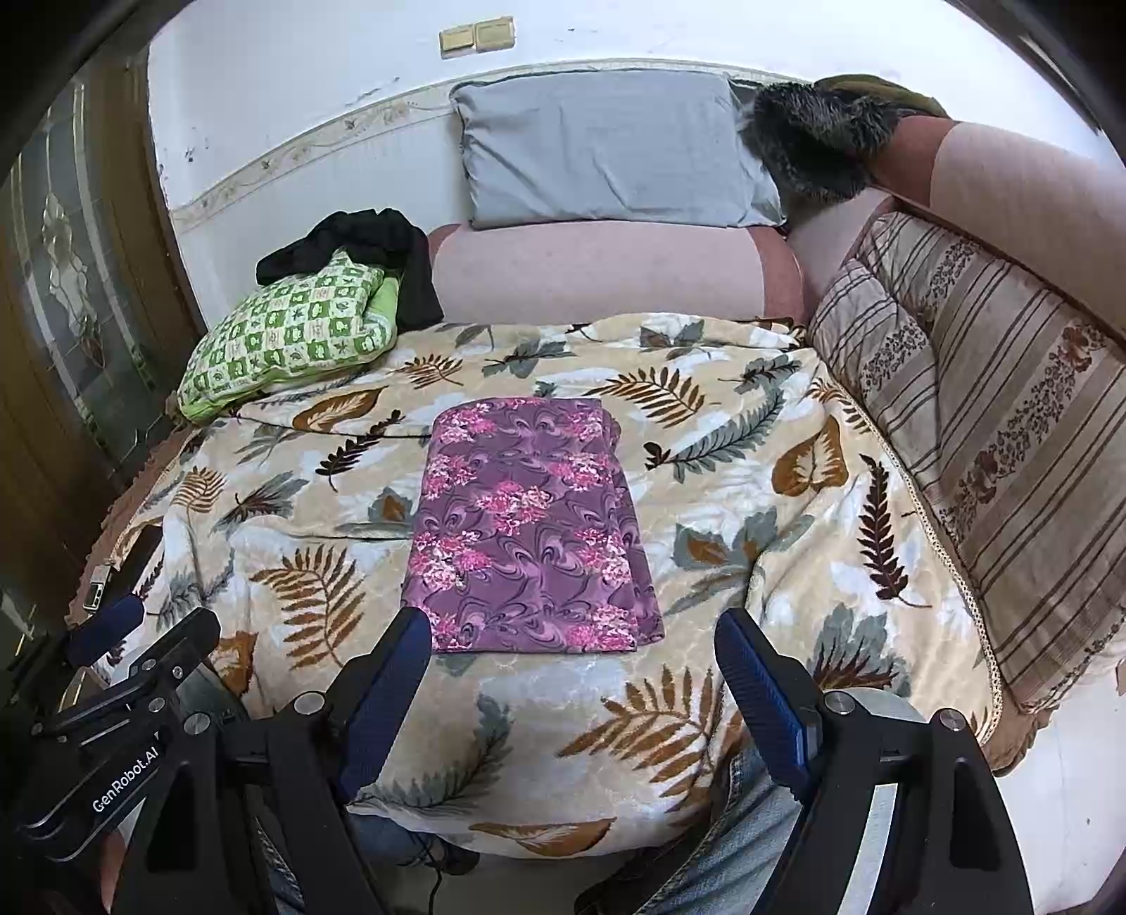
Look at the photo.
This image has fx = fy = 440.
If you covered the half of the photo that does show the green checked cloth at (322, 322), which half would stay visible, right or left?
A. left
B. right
B.
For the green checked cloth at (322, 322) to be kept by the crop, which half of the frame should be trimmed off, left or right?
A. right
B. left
A.
